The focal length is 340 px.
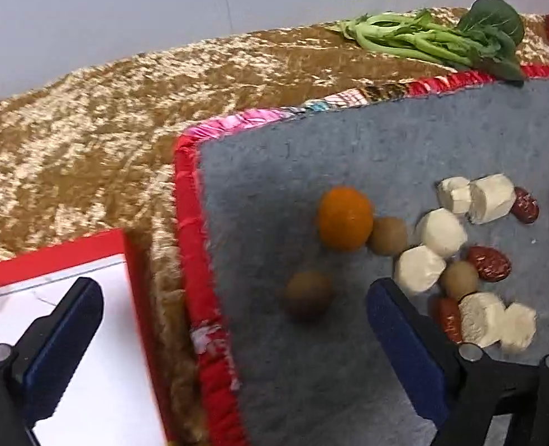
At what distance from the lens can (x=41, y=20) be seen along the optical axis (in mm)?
220

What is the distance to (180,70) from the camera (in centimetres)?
26.5

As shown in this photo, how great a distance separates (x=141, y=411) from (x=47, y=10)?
322 mm

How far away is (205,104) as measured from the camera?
0.240 m

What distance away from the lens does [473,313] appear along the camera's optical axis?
150 millimetres

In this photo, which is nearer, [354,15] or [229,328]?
[229,328]

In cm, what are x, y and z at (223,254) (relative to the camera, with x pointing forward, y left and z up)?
(17.9, 2.6, -1.7)

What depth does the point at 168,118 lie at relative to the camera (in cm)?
23.4

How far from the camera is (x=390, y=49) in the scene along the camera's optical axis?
0.890ft

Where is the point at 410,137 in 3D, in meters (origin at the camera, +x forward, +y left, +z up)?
(0.217, -0.094, 0.056)

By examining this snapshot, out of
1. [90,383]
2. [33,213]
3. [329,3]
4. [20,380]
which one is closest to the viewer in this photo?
[20,380]

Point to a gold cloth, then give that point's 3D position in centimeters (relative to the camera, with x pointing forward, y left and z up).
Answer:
(61,141), at (22.9, 16.7, 6.1)

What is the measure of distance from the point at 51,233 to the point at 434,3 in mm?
435

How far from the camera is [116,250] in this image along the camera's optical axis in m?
0.178

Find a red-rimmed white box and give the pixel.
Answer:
(16, 292)

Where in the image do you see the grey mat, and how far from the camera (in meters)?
(351,152), 0.211 meters

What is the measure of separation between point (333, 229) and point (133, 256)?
10.3 cm

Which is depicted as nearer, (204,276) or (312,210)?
(204,276)

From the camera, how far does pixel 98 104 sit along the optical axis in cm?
24.4

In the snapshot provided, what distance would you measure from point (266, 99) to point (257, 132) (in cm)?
3.8
